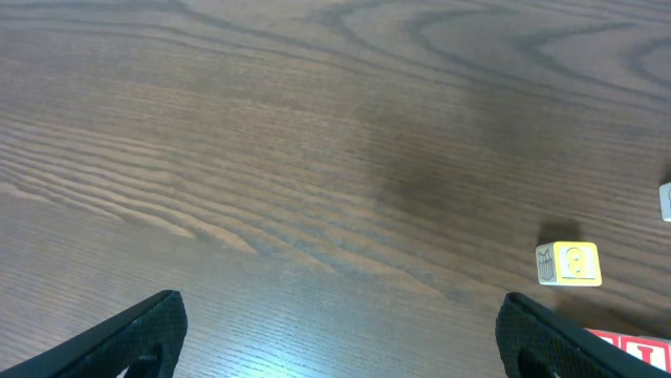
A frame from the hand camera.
Looking down the gripper's axis, the fingertips are behind the block near (x=567, y=258) by 12.4 centimeters.
From the hand's current position, the block near (x=567, y=258) is to the right.
